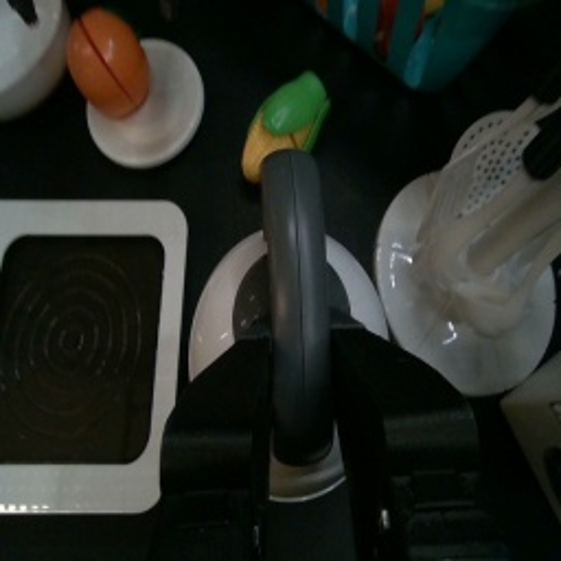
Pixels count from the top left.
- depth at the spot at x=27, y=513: 0.222 metres
